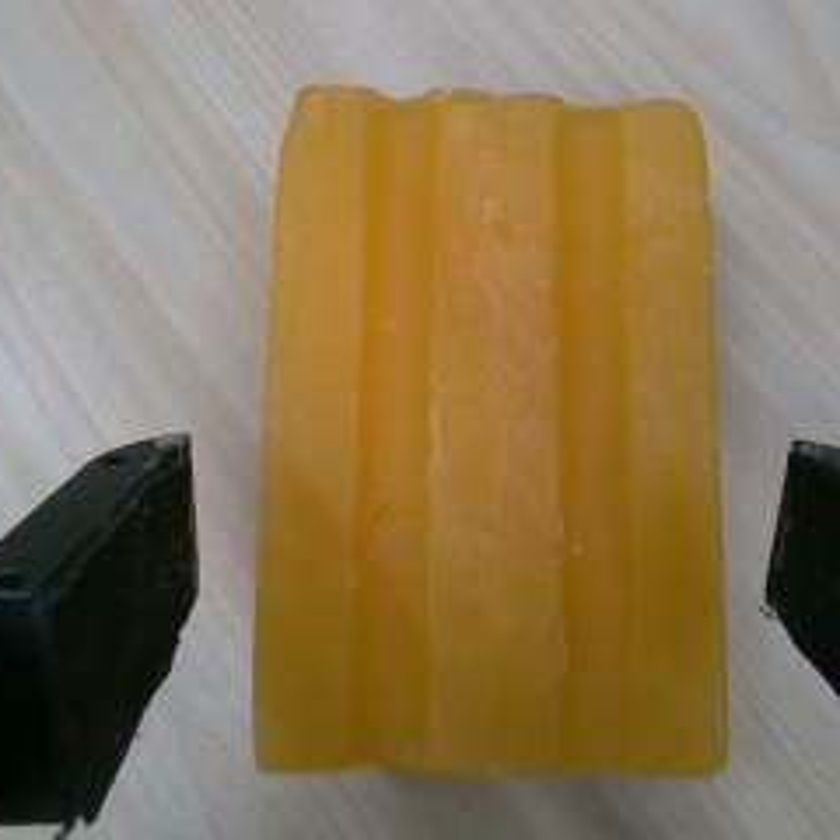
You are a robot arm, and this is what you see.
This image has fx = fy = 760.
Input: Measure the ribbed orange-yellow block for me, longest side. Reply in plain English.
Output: 4.1 inches, roughly.
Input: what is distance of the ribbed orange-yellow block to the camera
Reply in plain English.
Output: Maybe 4.4 inches.
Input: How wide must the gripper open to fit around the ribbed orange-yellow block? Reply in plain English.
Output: I'd say 2.7 inches.
